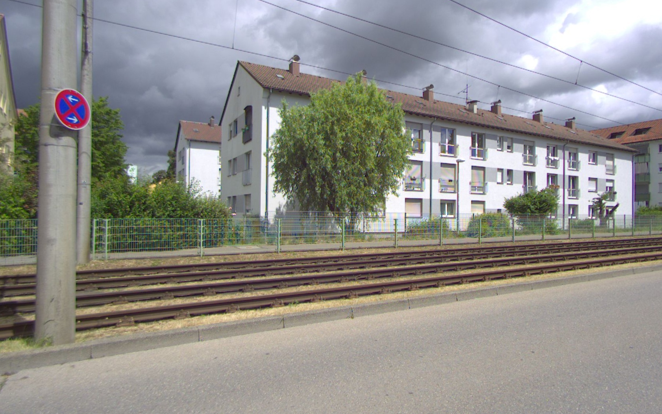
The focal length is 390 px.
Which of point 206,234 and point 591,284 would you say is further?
point 206,234

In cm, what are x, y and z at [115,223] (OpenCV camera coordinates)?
(-692, 49, 1245)

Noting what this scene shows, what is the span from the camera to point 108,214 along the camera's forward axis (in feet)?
40.7

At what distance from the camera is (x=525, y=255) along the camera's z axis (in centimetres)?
1253

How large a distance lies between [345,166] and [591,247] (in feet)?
36.7

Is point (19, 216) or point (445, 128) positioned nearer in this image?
point (19, 216)

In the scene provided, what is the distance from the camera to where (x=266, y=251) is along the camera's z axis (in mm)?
12735

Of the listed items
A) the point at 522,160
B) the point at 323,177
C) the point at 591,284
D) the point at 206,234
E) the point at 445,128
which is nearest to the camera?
the point at 591,284

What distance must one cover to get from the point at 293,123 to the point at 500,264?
11.2 m

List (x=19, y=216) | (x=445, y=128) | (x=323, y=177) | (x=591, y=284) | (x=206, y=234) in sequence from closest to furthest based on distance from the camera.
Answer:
(x=591, y=284) < (x=19, y=216) < (x=206, y=234) < (x=323, y=177) < (x=445, y=128)

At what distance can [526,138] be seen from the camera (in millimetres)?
35730

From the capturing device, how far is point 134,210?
41.6 ft

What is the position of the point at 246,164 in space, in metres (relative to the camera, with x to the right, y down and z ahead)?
(-5.82, -2.84, 26.70)

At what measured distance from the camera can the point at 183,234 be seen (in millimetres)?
13758

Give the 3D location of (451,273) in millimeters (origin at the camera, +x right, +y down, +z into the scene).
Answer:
(2701, 1425, 8679)

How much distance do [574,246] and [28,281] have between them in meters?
19.0

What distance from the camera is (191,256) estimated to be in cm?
1147

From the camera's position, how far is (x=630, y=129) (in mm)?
62137

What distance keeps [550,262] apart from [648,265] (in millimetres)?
2160

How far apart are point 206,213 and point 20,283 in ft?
20.9

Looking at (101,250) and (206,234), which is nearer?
(101,250)

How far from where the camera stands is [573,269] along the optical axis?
30.9 ft

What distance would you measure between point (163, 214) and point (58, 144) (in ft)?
115
